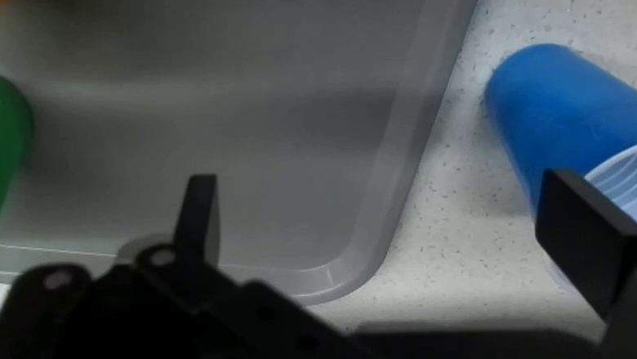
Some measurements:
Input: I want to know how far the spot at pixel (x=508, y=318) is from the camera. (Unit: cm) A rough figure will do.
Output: That's 49 cm.
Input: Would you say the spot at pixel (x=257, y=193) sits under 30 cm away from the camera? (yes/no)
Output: no
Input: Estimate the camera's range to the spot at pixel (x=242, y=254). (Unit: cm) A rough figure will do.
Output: Looks like 41 cm.
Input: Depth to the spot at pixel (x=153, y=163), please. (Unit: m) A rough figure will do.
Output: The depth is 0.36 m.
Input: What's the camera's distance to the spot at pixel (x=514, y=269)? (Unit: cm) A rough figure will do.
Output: 45 cm from the camera.
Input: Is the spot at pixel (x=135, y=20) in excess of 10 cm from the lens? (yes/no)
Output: yes
